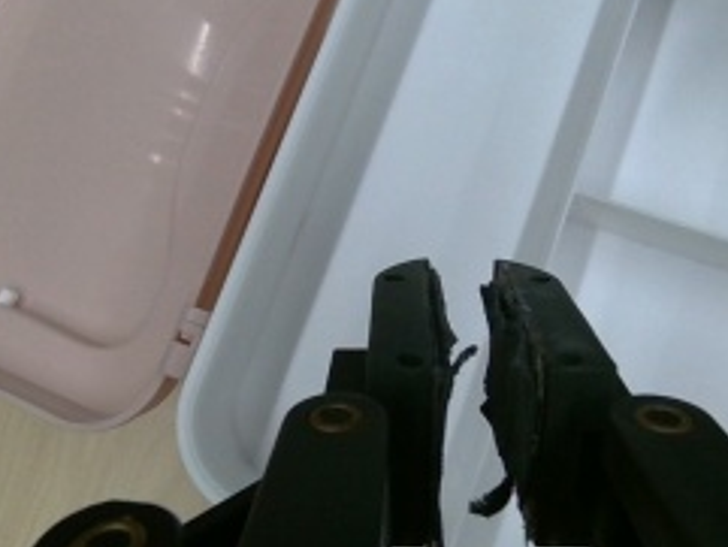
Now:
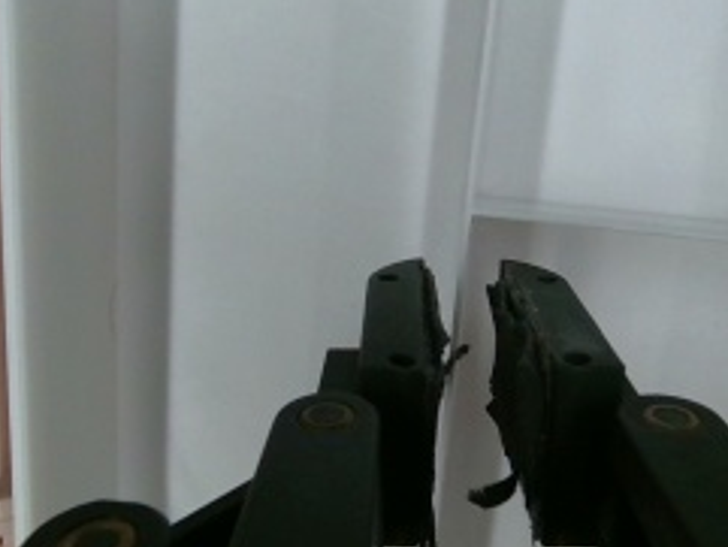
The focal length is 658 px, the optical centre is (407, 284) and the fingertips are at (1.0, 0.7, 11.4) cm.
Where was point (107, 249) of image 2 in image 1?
[306, 186]
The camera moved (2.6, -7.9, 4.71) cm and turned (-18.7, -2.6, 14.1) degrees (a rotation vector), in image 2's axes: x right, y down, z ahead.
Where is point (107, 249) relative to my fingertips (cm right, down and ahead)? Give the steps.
In image 1: (306, 186)
Lens distortion: small
With the camera's turn undone = (306, 186) rotated by (18.7, 2.6, -14.1) degrees = (277, -21)
Shift in y = -21 - 249 = -270 px
Pixels from centre = -21 - 284 = -305 px
Depth = (focal length * move down - pixels from centre * move ahead) / shift = (658 * (-7.9) - (-305) * 4.71) / (-270) = (-5198.2 - (-1436.55)) / (-270) = -3761.65 / (-270) = 13.9 cm
Right of the camera = (x - centre x) * depth / focal length = (107 - 407) * 13.9 / 658 = -6.3 cm
Down from the camera = (y - centre y) * depth / focal length = (249 - 284) * 13.9 / 658 = -0.7 cm
Offset = (right, down, depth) - fingertips = (-6.3, -0.7, 13.9) - (1.0, 0.7, 11.4) = (-7.3, -1.4, 2.5) cm
Between the fingers? no
